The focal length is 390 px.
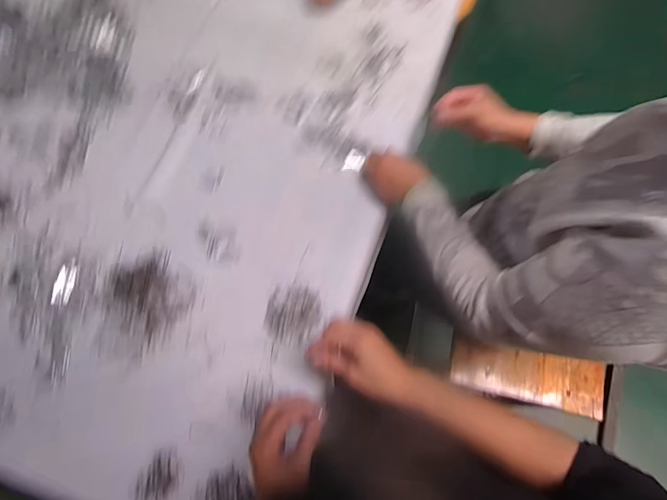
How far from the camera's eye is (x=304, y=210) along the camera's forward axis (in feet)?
2.264

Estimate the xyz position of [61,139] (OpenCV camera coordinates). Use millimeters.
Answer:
(-496, -201, 710)

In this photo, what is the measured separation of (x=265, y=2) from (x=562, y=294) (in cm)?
81.4

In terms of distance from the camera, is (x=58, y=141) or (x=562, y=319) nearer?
(x=562, y=319)

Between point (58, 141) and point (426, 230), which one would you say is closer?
point (426, 230)

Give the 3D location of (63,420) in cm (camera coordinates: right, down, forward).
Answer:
(-39.0, 24.7, 56.4)

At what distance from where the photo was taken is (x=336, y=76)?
30.52 inches

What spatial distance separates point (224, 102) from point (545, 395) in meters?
0.841

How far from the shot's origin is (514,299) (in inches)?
17.20

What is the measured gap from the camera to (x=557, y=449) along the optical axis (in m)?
0.373

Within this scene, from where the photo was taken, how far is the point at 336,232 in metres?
0.673

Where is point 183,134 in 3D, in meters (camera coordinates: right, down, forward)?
(-0.278, -0.215, 0.724)

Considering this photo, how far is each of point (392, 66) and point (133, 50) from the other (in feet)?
1.717

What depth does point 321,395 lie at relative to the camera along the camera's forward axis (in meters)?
0.595

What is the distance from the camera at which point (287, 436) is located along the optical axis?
1.295ft

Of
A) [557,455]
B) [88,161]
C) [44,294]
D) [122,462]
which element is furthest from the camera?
[88,161]

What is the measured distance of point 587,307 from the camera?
1.137 ft

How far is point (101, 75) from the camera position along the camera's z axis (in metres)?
0.750

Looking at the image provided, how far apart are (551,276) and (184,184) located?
1.908ft

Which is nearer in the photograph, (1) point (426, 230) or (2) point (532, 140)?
(1) point (426, 230)

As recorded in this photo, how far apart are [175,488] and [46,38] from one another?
33.79 inches

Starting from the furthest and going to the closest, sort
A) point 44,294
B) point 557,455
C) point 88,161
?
point 88,161 > point 44,294 > point 557,455

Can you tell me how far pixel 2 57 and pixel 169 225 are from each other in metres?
0.507
